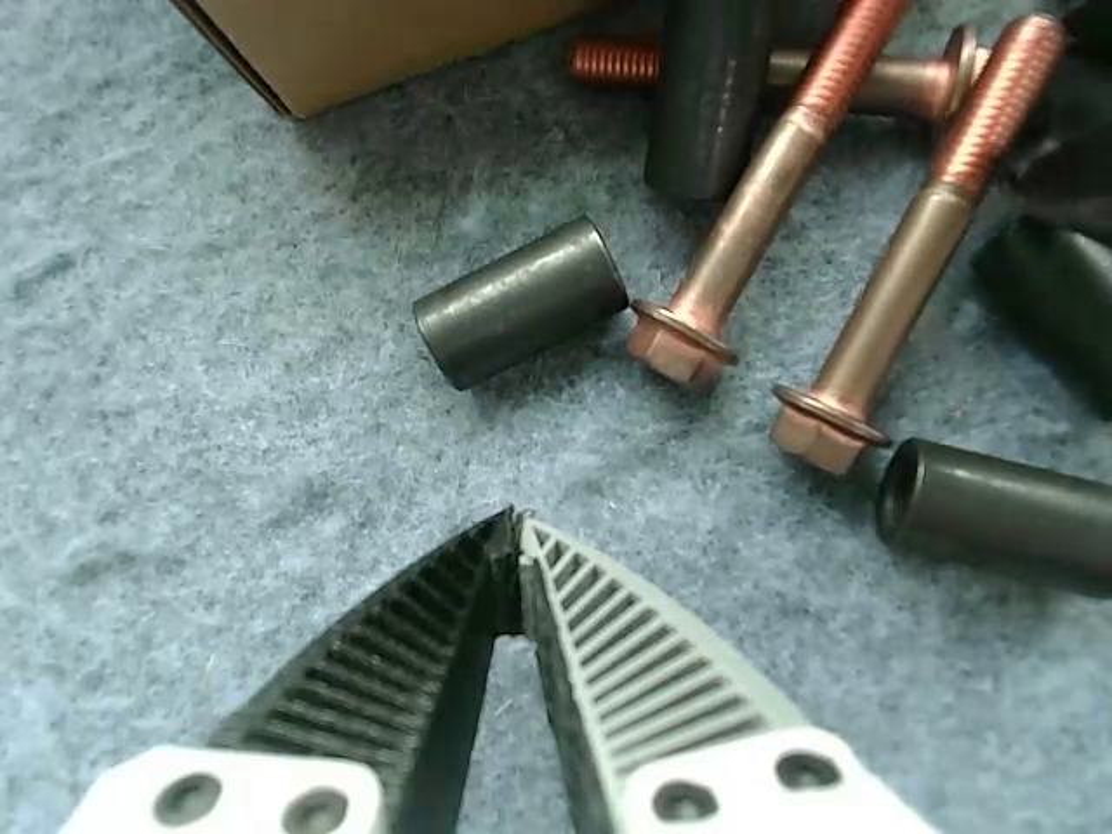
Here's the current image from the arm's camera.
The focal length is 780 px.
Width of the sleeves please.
1.7 cm

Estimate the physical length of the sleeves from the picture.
3.4 cm

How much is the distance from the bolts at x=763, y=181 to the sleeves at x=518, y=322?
4.6 cm

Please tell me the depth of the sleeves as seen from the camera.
13.0 cm

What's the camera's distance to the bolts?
12.7 cm

